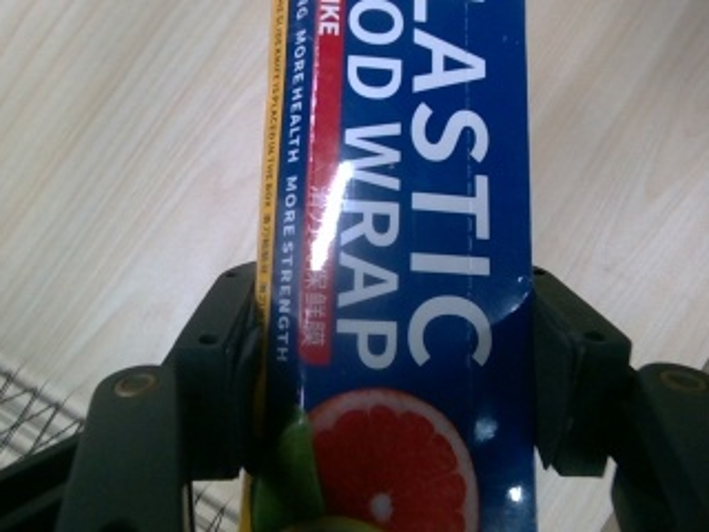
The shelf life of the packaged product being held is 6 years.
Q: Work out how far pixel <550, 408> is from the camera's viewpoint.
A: 78 millimetres.
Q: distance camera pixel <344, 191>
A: 84 millimetres.
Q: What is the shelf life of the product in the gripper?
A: 6 years
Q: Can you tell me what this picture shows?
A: A black two-fingered gripper is holding a blue box of plastic food wrap with fruit pictured on it, above a pale wood-grain surface.
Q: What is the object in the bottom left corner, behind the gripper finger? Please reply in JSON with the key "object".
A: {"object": "black wire mesh"}
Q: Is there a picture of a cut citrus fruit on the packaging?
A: Yes, a cut citrus fruit with red flesh is printed on it.
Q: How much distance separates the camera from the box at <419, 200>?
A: 86 millimetres.
